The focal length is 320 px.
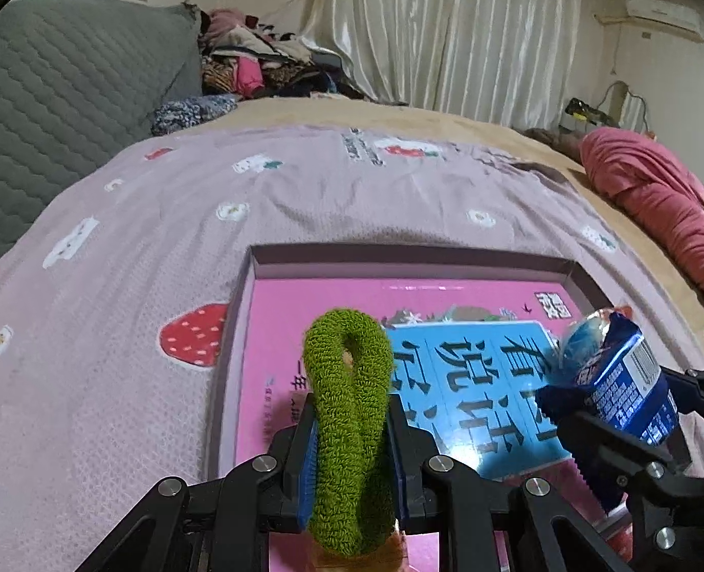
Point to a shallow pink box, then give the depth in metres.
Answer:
(402, 255), 0.242 metres

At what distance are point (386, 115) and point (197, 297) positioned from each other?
963 millimetres

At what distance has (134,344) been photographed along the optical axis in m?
0.17

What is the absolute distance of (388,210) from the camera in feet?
1.05

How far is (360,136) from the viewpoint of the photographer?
571 millimetres

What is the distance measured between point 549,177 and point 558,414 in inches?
24.19

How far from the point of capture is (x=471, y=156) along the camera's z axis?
1.891ft

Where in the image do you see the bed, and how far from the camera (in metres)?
(106,278), 0.215 metres

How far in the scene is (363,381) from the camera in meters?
0.11

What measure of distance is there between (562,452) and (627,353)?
88mm

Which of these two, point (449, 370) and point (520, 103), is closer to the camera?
point (449, 370)

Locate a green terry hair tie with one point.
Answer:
(349, 432)

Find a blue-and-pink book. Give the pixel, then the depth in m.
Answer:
(464, 375), 0.182 m

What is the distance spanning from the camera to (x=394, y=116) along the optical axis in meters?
0.95

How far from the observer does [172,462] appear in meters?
0.12

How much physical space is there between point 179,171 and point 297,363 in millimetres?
371

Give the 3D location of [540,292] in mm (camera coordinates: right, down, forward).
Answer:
(172, 2, 253)

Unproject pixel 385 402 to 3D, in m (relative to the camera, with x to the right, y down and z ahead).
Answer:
(0.012, 0.041, 0.106)

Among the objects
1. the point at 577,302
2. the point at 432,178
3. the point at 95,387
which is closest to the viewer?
the point at 95,387

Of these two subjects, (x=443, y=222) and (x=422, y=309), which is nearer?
(x=422, y=309)

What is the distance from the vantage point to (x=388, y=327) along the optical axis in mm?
208
